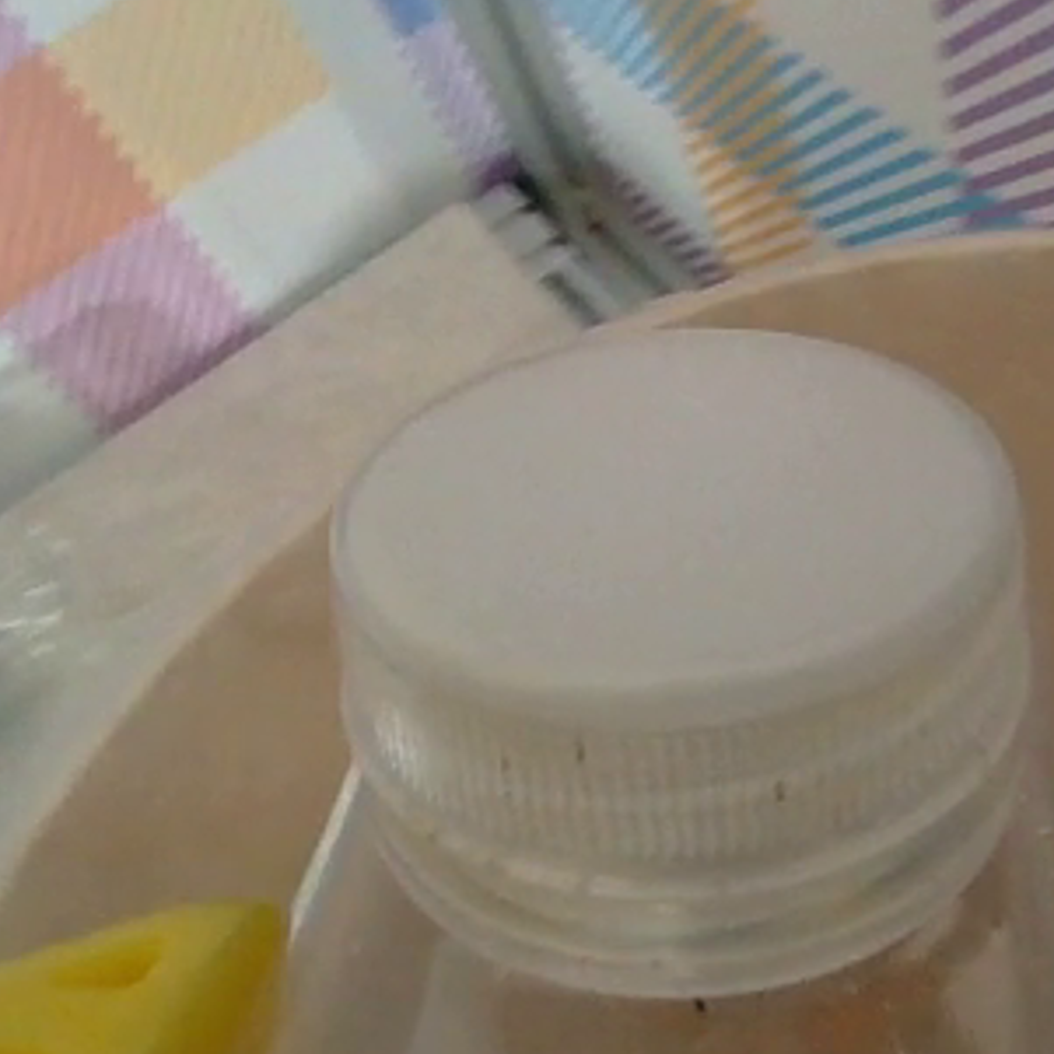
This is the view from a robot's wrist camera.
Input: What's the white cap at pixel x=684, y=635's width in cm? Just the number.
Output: 3.8
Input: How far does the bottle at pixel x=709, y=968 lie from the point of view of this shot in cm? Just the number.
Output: 7.3
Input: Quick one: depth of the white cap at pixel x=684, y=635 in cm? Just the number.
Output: 7.1
